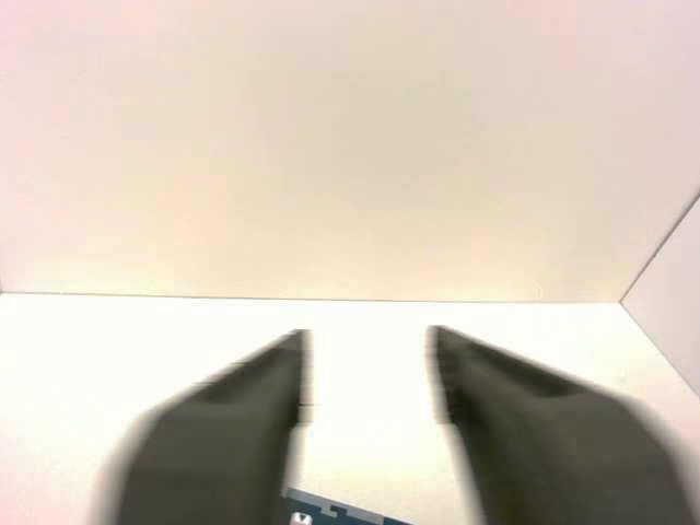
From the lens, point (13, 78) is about 52 centimetres away.
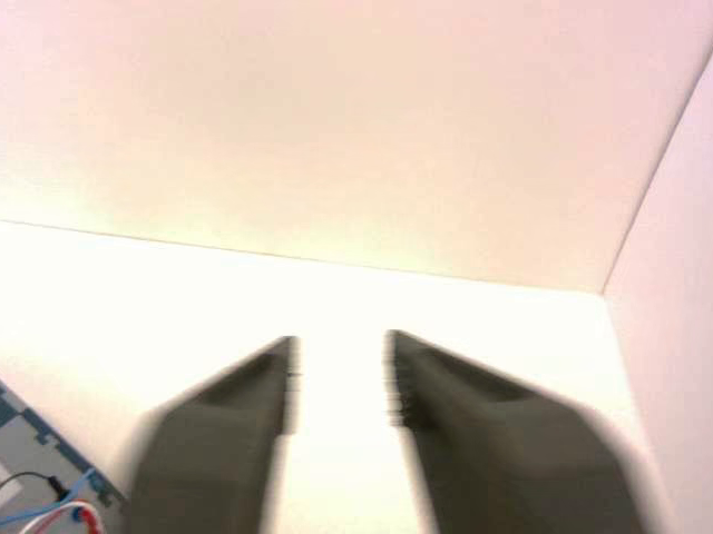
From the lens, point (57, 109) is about 70 centimetres away.
